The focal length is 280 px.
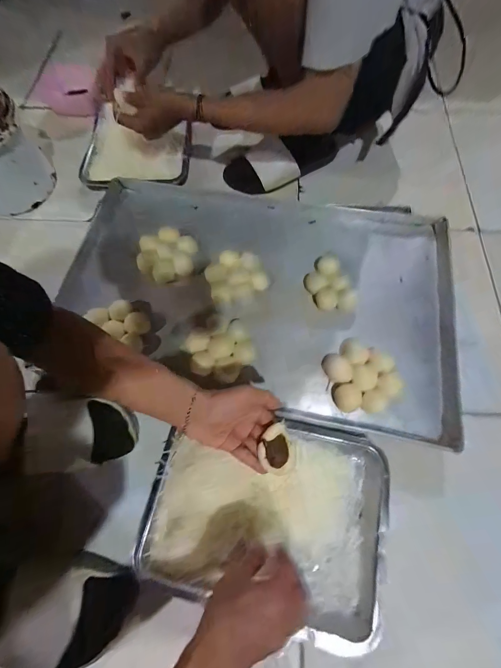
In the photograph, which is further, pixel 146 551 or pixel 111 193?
pixel 111 193

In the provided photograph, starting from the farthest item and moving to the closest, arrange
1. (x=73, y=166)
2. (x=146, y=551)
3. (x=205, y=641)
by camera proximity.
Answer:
(x=73, y=166) > (x=146, y=551) > (x=205, y=641)

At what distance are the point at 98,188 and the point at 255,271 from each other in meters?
0.46

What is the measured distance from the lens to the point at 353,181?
0.67 meters

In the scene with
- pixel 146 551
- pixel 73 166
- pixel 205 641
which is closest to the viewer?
pixel 205 641

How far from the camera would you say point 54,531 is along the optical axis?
0.41 m

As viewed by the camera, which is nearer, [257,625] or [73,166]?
[257,625]

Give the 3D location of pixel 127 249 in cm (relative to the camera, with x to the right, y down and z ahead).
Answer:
(-24.9, -17.1, 56.2)

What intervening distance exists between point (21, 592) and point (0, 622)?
0.094 ft

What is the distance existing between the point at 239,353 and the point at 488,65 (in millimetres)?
1571

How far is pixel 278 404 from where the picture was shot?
367mm

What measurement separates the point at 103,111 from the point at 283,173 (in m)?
0.51

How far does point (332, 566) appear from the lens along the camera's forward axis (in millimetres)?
403

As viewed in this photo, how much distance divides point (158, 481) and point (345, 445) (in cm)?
29.7

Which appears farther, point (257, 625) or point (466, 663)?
point (466, 663)

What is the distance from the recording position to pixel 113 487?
452mm

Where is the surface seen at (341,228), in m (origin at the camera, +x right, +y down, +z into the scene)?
(0.191, -0.223, 0.584)

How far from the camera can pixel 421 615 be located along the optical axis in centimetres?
39.7

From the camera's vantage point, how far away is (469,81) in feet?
3.74

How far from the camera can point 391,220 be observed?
572mm

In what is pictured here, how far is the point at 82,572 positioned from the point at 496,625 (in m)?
0.58

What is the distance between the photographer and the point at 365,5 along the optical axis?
451mm

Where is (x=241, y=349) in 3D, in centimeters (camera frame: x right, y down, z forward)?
(-1.6, 2.6, 48.6)
